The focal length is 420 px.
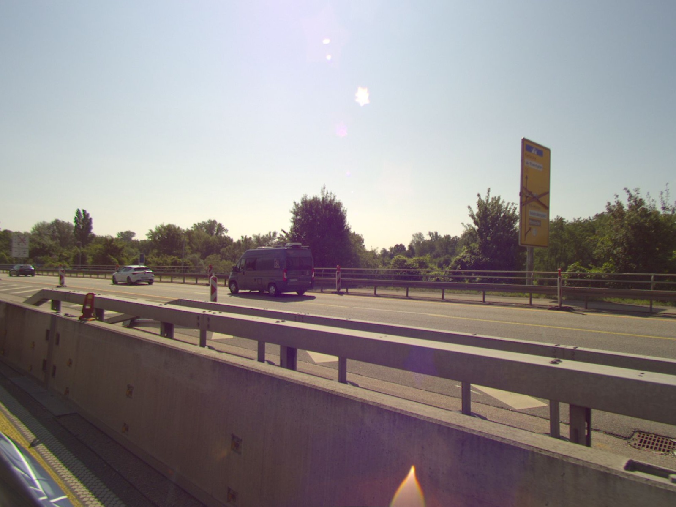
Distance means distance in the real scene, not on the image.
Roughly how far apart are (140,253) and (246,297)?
106ft

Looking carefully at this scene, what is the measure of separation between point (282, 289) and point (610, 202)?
54.0ft

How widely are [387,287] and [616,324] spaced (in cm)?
1092

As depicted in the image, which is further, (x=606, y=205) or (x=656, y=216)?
(x=606, y=205)

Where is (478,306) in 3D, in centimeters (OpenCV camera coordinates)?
(561, 206, 1662)

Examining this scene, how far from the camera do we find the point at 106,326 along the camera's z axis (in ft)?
39.0

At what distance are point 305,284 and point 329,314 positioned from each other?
5.53 metres

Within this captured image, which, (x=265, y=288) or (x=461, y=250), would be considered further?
(x=461, y=250)

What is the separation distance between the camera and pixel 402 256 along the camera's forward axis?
29.0 meters

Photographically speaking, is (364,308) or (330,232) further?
(330,232)

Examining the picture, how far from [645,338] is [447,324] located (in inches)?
189

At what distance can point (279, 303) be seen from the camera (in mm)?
18903

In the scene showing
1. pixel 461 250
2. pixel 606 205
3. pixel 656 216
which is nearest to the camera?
pixel 656 216

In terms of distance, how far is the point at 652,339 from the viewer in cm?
952

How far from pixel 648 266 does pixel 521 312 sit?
8.19 m

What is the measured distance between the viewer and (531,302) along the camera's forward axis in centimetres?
1662

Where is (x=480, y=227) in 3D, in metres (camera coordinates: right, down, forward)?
(9.05, -1.58, 26.43)

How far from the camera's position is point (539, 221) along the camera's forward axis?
816 inches

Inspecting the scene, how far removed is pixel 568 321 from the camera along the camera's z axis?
12.3 metres

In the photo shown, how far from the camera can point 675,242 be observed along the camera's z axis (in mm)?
17288

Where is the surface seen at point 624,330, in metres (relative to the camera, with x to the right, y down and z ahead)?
(7.44, 1.94, 10.60)

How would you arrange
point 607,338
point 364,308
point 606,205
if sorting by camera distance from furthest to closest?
point 606,205 → point 364,308 → point 607,338

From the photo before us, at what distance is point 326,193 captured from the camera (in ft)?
105
